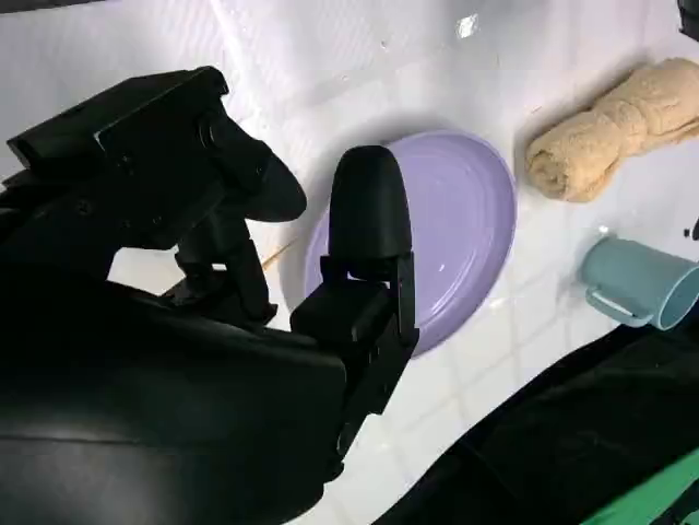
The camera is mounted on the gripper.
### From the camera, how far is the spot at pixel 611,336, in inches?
Approximately 31.3 in

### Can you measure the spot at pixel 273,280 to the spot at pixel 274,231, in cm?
Approximately 3.7 cm

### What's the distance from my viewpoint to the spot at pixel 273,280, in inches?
Approximately 12.2 in

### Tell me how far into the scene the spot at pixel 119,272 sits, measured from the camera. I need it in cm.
Approximately 25.2 cm

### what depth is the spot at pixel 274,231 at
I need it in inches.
Approximately 11.6 in

